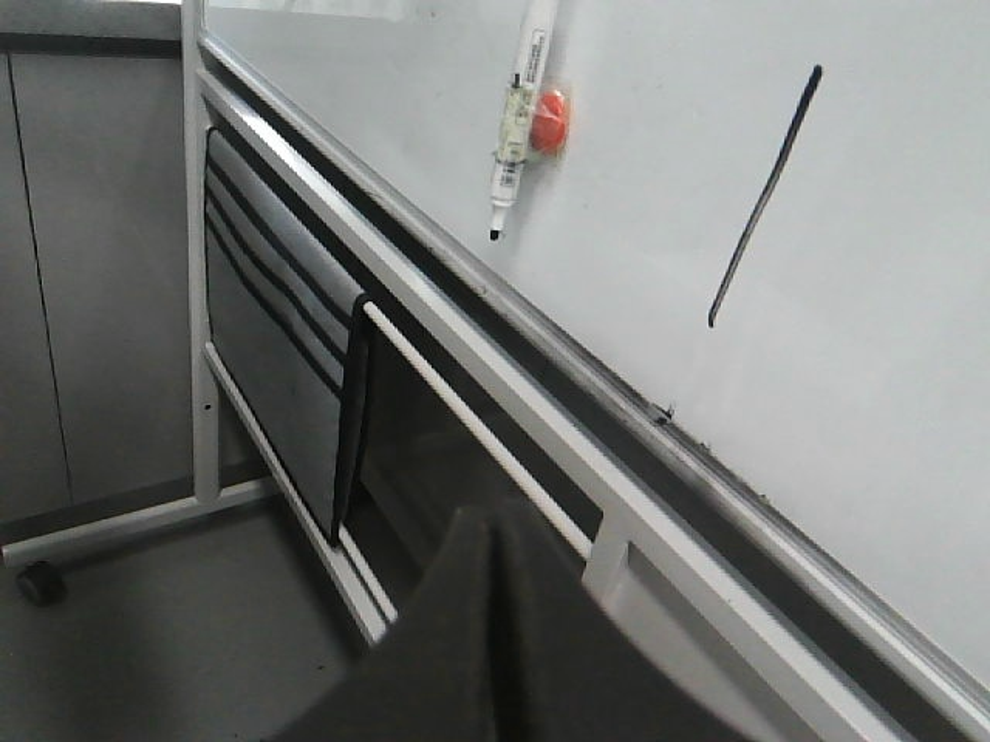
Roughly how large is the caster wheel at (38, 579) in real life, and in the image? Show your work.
True span ~ 6.9 cm
Edges: (31, 565), (51, 605)
Span in the image = sqrt((51 - 31)**2 + (605 - 565)**2) = 45 px
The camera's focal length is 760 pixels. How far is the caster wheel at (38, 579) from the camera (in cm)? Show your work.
Distance from the camera = focal length * true span / span in the image = 760 * 6.9 / 45 = 116.5 cm
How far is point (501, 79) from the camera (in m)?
0.414
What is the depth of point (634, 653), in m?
0.075
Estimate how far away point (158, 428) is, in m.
1.148
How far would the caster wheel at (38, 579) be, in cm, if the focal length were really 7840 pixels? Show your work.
Distance from the camera = focal length * true span / span in the image = 7840 * 6.9 / 45 = 1202.1 cm
